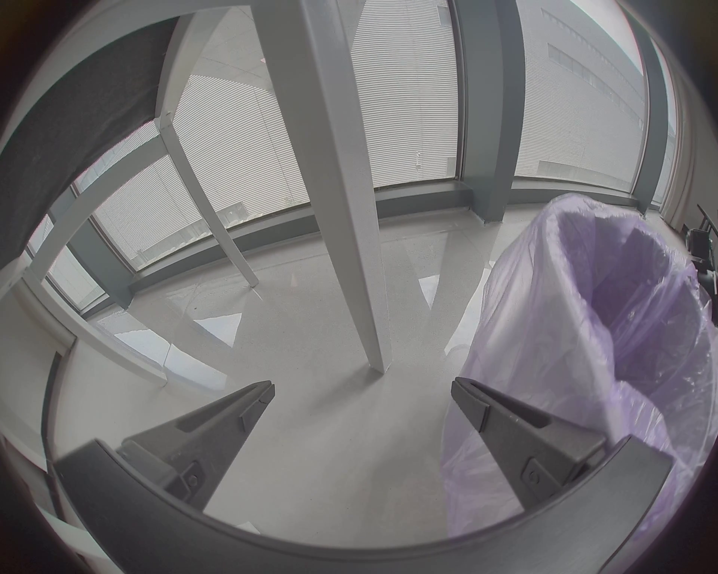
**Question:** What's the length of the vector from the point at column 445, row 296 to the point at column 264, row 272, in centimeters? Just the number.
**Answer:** 43.3

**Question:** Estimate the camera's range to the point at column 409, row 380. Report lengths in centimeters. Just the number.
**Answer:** 25.7

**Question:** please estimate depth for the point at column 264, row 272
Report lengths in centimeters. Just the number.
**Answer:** 47.8

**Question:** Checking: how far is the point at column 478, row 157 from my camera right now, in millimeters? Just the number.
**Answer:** 380

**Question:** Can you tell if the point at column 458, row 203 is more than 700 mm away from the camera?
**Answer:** No.

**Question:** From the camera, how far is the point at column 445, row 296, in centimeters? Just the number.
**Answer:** 33.8

